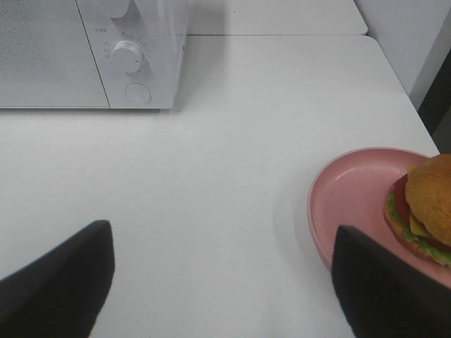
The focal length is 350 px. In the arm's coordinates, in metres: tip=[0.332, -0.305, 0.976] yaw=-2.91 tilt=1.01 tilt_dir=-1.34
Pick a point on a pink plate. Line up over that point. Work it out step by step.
Pink plate: at (349, 207)
Going straight down, the gripper lands: below the picture
Gap right in the picture ≈ 0.147 m
Gap up in the picture ≈ 0.146 m
Picture right, in the arm's axes = (cos(yaw), sin(yaw)) = (cos(-2.91), sin(-2.91)) = (-0.973, -0.230)
Picture up, in the arm's axes = (-sin(yaw), cos(yaw)) = (0.230, -0.973)
Move = gap right × picture right + gap up × picture up = 0.147 × (-0.973, -0.230) + 0.146 × (0.230, -0.973) = (-0.109, -0.176) m
Goal = tip + move = (0.332, -0.305) + (-0.109, -0.176) = (0.223, -0.481) m
Distance to move = √((-0.109)² + (-0.176)²) = 0.207 m
Lined up to begin with (within 0.02 m)? 0.207 ≥ 0.02, so no
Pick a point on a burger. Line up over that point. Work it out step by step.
Burger: at (423, 212)
Going straight down, the gripper lands: below the picture
Gap right in the picture ≈ 0.190 m
Gap up in the picture ≈ 0.109 m
Picture right, in the arm's axes = (cos(yaw), sin(yaw)) = (cos(-2.91), sin(-2.91)) = (-0.973, -0.230)
Picture up, in the arm's axes = (-sin(yaw), cos(yaw)) = (0.230, -0.973)
Move = gap right × picture right + gap up × picture up = 0.190 × (-0.973, -0.230) + 0.109 × (0.230, -0.973) = (-0.160, -0.150) m
Goal = tip + move = (0.332, -0.305) + (-0.160, -0.150) = (0.172, -0.455) m
Distance to move = √((-0.160)² + (-0.150)²) = 0.219 m
Lined up to begin with (within 0.02 m)? 0.219 ≥ 0.02, so no
